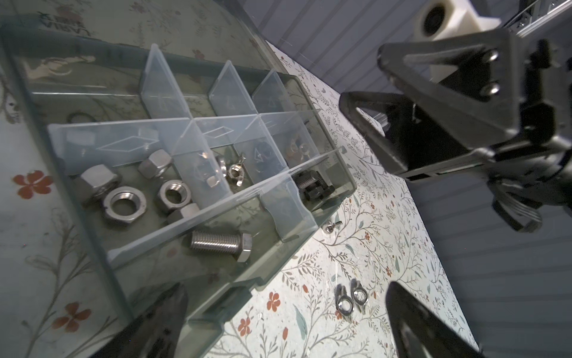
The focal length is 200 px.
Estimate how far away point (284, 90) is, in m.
0.263
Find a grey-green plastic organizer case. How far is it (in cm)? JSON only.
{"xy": [255, 123], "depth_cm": 20.8}
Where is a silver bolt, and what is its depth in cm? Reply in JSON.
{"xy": [235, 245], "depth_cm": 17.3}
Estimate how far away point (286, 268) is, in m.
0.225
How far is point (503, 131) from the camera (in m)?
0.098
